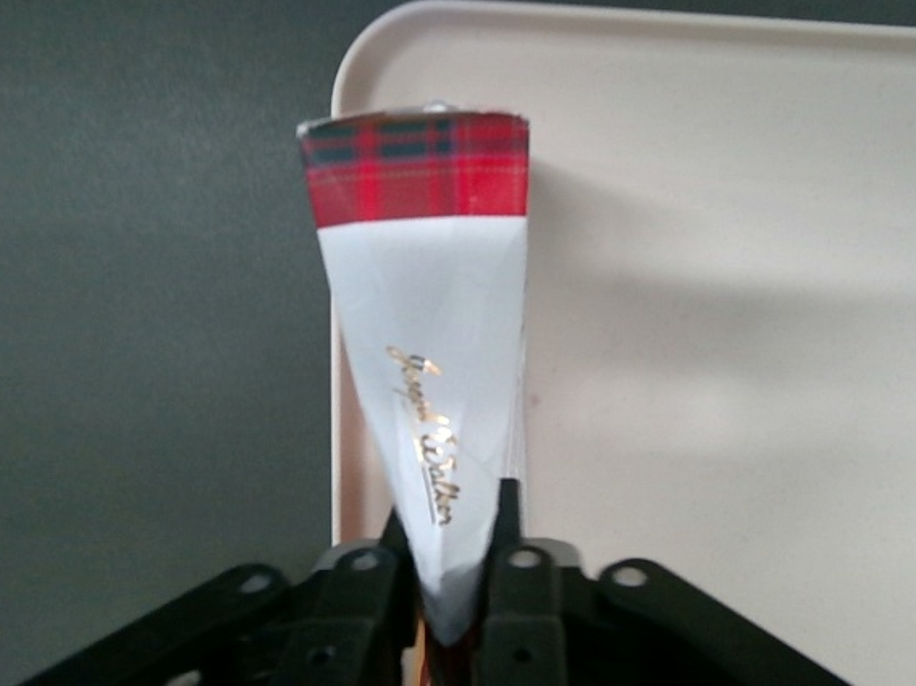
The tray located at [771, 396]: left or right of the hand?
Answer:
right
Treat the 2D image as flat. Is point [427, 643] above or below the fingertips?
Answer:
below
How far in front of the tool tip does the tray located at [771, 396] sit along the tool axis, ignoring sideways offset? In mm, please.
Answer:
55
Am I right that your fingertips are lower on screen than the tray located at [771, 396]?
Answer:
yes
